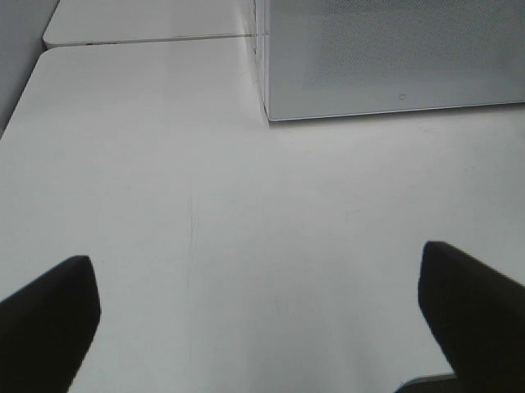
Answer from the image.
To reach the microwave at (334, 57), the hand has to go right.
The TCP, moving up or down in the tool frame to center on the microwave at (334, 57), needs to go 0.04 m up.
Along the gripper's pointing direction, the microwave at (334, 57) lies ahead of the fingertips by 0.39 m.
